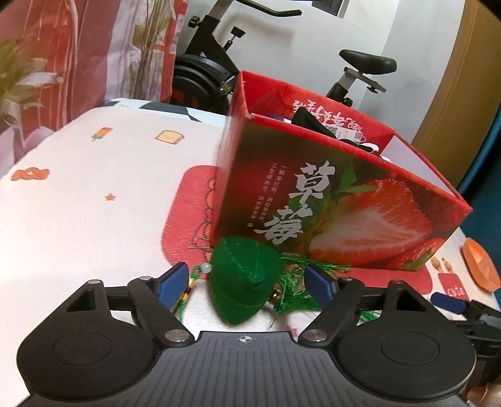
(1) Could you tell me the width of the green fabric pouch?
a. 0.022 m
b. 0.045 m
Solution: b.
